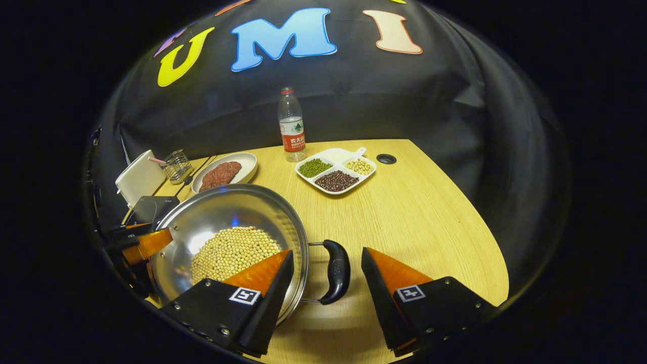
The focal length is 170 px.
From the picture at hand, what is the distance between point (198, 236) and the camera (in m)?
0.211

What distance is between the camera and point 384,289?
2.98 inches

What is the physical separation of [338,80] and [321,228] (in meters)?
0.465

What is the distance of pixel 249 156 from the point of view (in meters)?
0.443

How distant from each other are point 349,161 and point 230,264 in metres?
0.346

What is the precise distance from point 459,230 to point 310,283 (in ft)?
0.874

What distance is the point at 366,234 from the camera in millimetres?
233

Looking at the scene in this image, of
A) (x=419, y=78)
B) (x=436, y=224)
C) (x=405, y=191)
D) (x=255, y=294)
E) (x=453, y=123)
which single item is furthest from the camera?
(x=453, y=123)

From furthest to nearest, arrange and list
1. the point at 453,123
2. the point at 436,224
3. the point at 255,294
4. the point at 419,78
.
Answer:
the point at 453,123
the point at 419,78
the point at 436,224
the point at 255,294

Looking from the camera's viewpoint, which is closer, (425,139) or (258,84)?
(258,84)

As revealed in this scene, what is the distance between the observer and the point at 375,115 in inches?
18.06

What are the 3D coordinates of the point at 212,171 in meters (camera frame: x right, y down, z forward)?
(-0.330, -0.049, 0.389)

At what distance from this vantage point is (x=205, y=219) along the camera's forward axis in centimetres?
22.6

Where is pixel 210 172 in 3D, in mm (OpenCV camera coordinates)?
(-336, -46, 386)

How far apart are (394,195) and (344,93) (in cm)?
37.3

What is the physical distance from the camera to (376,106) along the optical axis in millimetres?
438

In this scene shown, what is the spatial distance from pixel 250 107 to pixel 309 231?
18.76 inches

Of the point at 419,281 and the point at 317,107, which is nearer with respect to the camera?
the point at 419,281

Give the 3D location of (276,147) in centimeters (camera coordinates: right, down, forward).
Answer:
(-16.6, -15.2, 52.8)

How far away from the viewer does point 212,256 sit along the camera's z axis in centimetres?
18.9

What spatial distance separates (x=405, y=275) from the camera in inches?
3.43

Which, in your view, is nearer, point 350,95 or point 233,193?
point 233,193

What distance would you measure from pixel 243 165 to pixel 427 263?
0.512 metres
